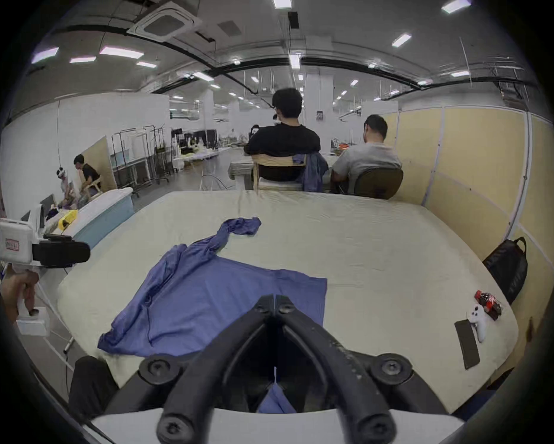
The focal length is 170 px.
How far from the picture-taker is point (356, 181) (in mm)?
1166

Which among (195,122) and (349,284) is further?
(195,122)

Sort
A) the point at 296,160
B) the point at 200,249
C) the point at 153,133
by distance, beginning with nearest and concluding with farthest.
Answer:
the point at 200,249 < the point at 296,160 < the point at 153,133

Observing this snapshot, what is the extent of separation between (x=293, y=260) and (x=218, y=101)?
828.8 centimetres

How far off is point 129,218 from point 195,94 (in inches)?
309.57

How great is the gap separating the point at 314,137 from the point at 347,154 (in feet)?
0.861

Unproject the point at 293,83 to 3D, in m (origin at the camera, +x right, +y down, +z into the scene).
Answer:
(0.667, -5.752, 5.427)

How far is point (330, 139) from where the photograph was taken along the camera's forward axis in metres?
5.532

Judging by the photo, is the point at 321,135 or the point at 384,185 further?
the point at 321,135

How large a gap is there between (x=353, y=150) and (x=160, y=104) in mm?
6830

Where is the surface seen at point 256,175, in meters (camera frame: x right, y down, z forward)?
(-0.174, -0.401, 1.408)

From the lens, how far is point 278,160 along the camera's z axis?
1.148 m

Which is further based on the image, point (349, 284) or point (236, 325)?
point (349, 284)

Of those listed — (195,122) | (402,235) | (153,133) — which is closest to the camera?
(402,235)

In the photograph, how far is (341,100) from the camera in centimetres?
543.1

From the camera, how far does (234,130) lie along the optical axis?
6.712m

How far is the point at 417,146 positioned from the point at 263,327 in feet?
7.202

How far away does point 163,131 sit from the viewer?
4.140 metres

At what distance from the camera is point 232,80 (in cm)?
552.1

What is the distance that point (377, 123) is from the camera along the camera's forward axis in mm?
958

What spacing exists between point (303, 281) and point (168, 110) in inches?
289.30

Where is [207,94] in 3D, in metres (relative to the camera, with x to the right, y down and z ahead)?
(-3.049, -5.606, 5.597)

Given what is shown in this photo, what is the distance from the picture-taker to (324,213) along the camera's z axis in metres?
0.807
